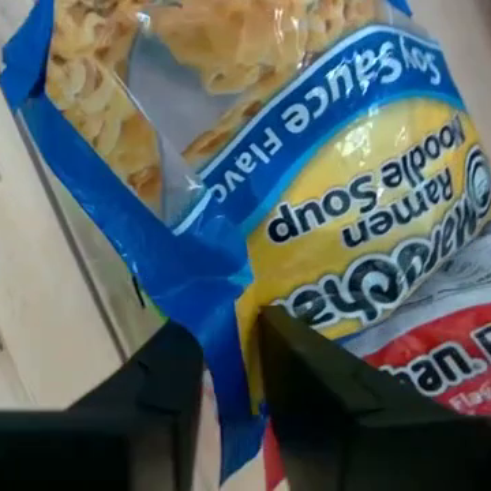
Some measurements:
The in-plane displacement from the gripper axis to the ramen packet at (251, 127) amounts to 0.3cm right and 4.5cm up.
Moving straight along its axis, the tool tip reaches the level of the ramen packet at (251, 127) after 0.9cm.
